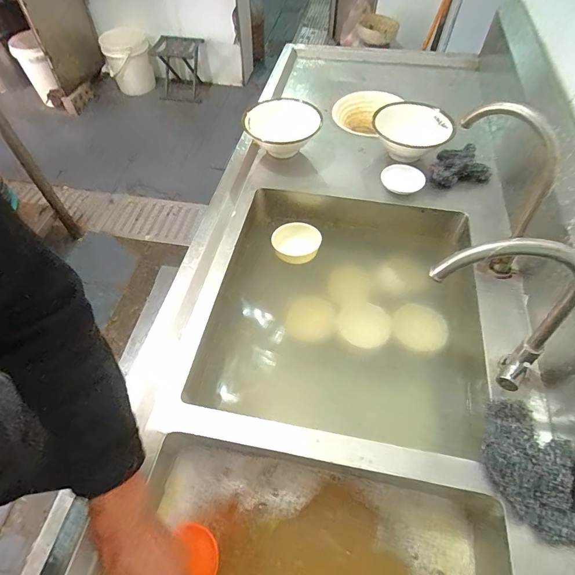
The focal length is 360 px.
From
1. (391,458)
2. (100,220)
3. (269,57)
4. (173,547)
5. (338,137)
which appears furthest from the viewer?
(269,57)

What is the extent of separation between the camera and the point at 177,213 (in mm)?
2041

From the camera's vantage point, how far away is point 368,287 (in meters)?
0.882

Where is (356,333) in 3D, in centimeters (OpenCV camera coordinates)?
(14.8, 9.8, 77.3)

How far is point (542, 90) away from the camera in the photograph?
785mm

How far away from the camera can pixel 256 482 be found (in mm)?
574

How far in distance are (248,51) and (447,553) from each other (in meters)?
2.754

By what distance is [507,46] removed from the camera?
102.3 cm

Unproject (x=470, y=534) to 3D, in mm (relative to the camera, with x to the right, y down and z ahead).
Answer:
(273, 368, 540)

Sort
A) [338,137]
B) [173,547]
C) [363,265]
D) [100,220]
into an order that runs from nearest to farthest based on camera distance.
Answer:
[173,547]
[363,265]
[338,137]
[100,220]

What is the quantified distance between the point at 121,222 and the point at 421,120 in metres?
1.633

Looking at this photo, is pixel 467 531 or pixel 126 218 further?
pixel 126 218

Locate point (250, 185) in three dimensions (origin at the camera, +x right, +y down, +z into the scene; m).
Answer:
(-0.091, -0.250, 0.885)

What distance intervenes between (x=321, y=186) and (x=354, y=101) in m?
0.380

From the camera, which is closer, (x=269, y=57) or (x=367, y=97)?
(x=367, y=97)

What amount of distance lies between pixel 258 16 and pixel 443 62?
1717 millimetres

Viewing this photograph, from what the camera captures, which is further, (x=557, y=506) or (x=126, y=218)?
(x=126, y=218)

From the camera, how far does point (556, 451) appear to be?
1.500 ft

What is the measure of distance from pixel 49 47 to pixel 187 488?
270.5 centimetres

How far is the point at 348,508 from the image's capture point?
1.865 feet

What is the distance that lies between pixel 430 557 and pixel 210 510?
334 millimetres

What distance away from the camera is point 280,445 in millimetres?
512

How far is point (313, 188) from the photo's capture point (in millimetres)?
850
